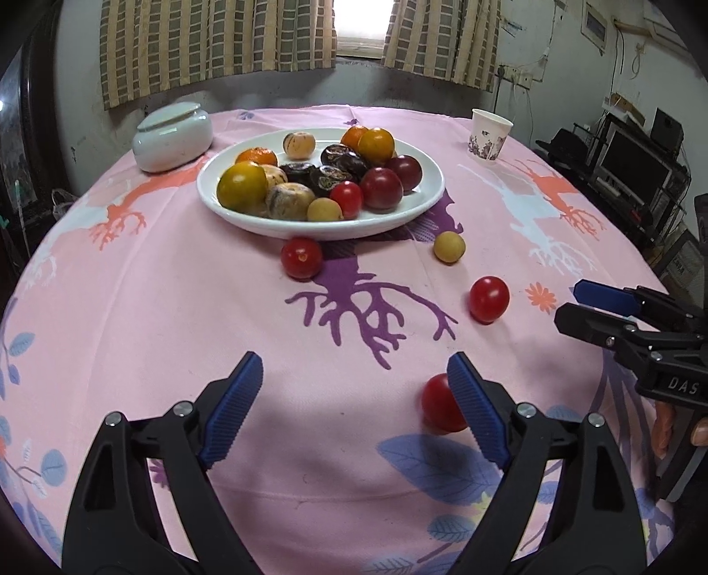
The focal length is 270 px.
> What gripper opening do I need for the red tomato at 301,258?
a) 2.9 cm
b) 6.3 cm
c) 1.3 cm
a
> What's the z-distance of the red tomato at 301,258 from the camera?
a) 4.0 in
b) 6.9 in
b
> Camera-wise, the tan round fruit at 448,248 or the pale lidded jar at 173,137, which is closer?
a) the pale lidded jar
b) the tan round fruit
b
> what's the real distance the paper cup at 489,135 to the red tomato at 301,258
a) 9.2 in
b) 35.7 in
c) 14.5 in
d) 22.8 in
c
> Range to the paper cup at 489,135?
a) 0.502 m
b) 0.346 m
b
